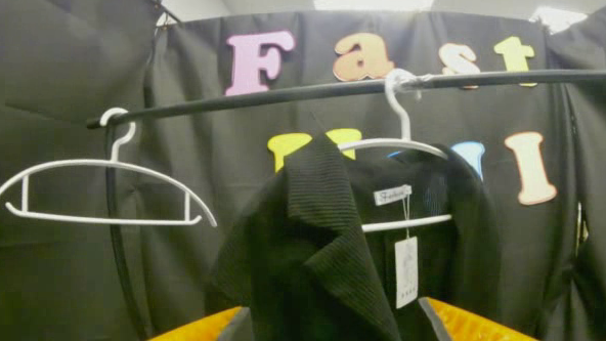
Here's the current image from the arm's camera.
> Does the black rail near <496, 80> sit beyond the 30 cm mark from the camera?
Yes
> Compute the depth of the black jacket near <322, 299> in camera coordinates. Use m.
The camera is 0.248 m from the black jacket near <322, 299>.
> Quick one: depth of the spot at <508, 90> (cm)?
That's 99.6 cm.
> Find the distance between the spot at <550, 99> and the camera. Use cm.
Its depth is about 96.5 cm.
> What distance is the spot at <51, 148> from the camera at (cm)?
Roughly 83.5 cm from the viewpoint.
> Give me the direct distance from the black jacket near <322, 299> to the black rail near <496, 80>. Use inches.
Close to 14.4 in.
